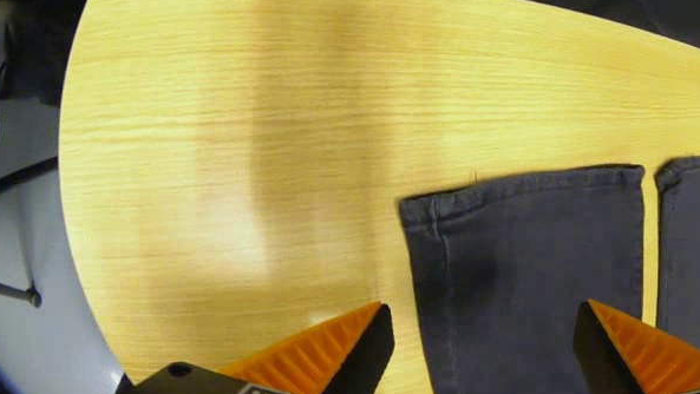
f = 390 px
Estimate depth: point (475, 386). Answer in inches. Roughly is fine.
Looks like 6 inches.

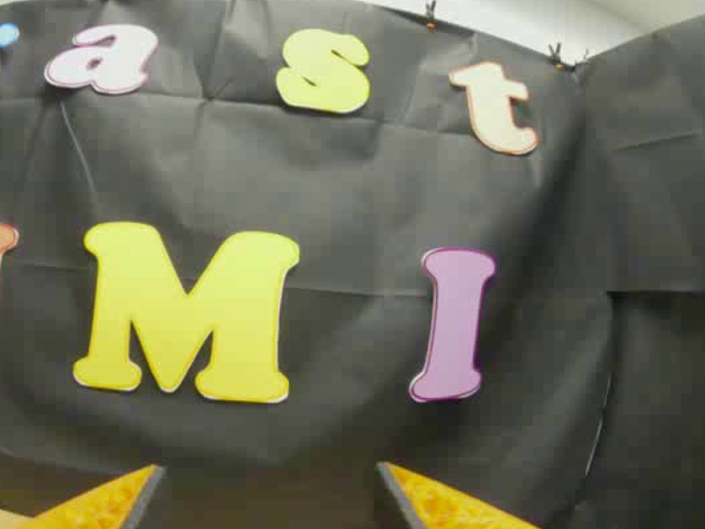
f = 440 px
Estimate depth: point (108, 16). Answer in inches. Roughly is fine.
Looks like 28 inches.

